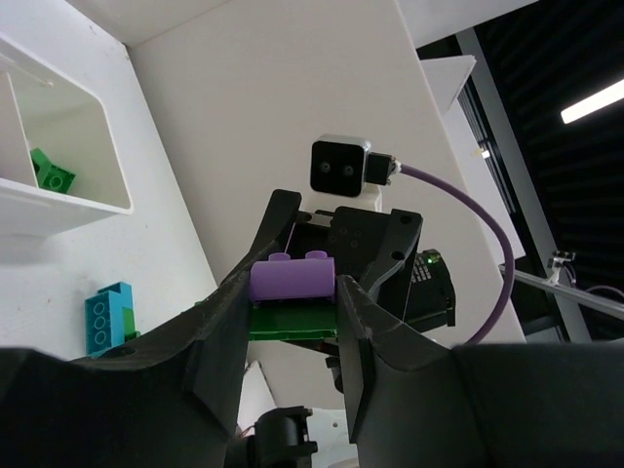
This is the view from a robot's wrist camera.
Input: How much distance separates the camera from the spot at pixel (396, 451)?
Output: About 6.4 centimetres
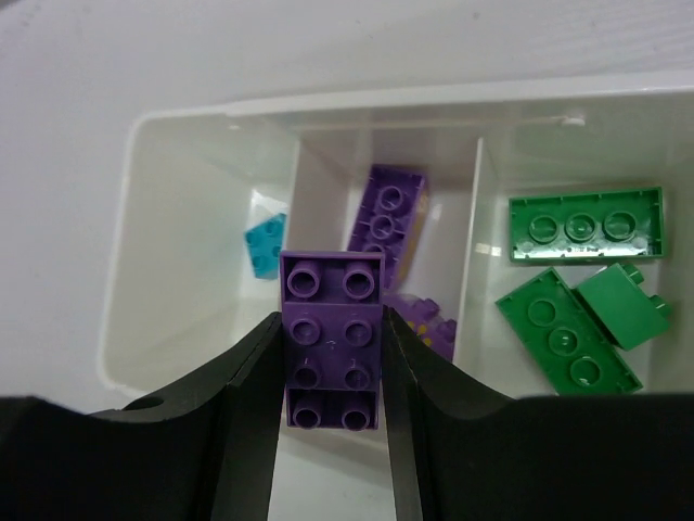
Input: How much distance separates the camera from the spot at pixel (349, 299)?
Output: About 13.4 centimetres
